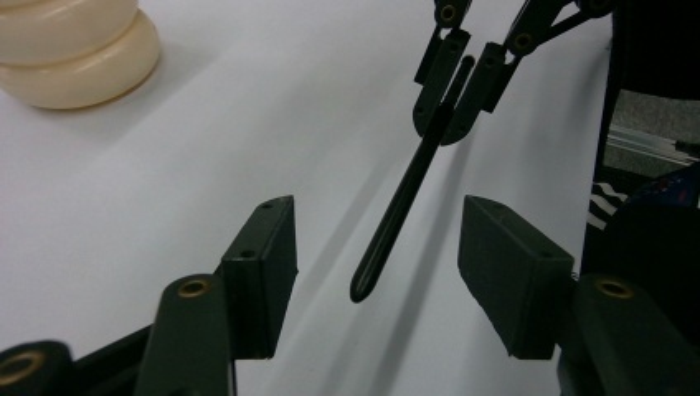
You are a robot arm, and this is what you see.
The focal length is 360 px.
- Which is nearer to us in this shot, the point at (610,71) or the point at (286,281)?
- The point at (286,281)
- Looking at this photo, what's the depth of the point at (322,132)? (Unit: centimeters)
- 21.8 centimetres
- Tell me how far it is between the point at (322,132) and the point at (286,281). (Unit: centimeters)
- 14.2 centimetres
